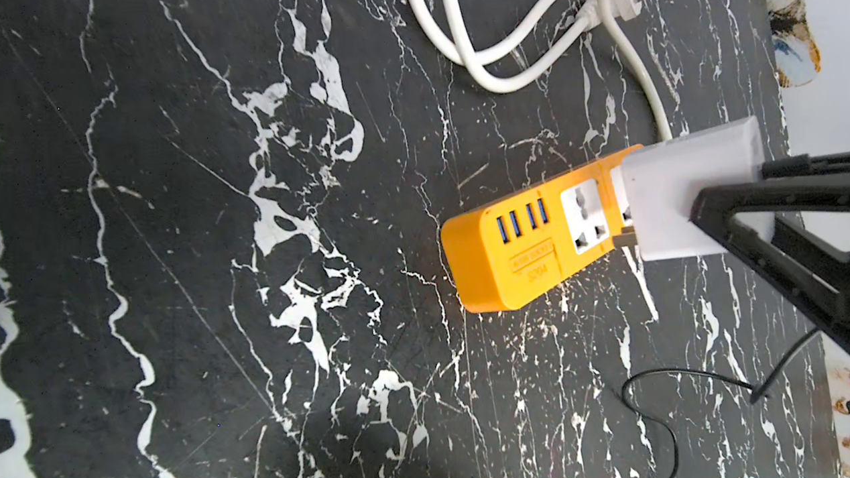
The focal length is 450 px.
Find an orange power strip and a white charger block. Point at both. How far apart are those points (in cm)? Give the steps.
Orange power strip: pixel (530, 239), depth ≈ 22.3 cm
White charger block: pixel (708, 158), depth ≈ 18.7 cm
Offset across the image ≈ 7.2 cm
Depth offset = 22.3 − 18.7 = 3.6 cm
Total distance = √(offset across the image² + depth offset²) = √(7.2² + 3.6²) = 8.0 cm
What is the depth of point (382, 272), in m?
0.212
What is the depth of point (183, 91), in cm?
17.0
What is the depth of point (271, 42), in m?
0.191
